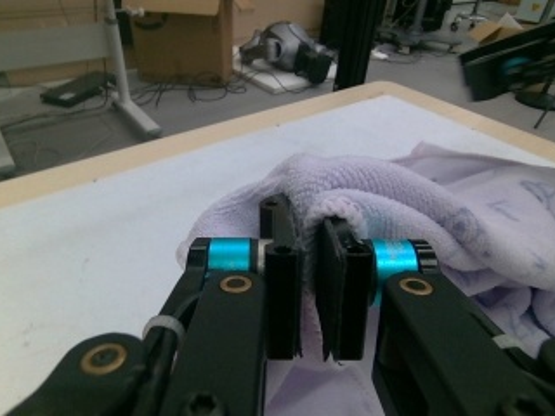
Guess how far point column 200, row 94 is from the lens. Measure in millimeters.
about 2118 mm
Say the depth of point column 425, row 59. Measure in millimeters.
about 3000 mm
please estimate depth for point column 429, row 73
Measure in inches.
about 106.9 in
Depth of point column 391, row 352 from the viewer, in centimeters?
about 7.3 cm
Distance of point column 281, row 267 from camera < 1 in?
no
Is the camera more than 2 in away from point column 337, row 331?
yes
